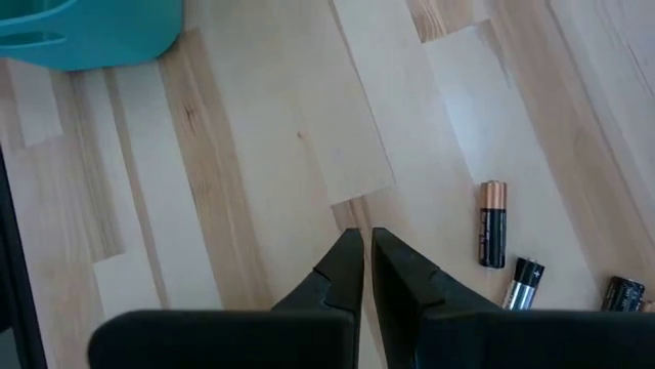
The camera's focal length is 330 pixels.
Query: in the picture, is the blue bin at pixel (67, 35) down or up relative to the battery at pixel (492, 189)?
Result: up
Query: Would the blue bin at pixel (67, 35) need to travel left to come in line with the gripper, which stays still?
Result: no
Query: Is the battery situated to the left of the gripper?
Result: no
